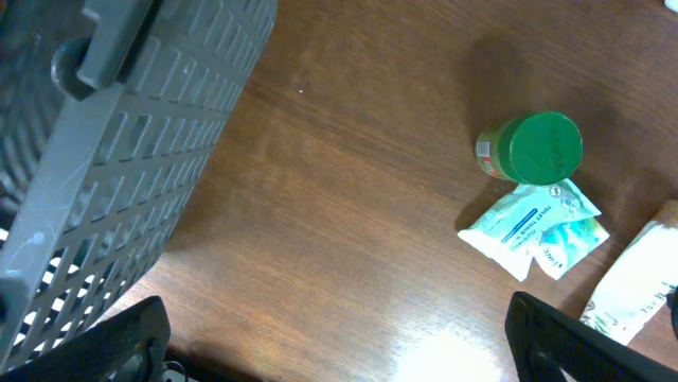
### I need to center on the grey slotted basket at (132, 139). Shift left or right?
left

### Vertical offset of the grey slotted basket at (132, 139) w.r.t. gripper axis, tool frame. [mm]
up: 17 millimetres

### Forward distance along the approach axis, fingertips to the grey slotted basket at (132, 139) in mm?
around 104 millimetres

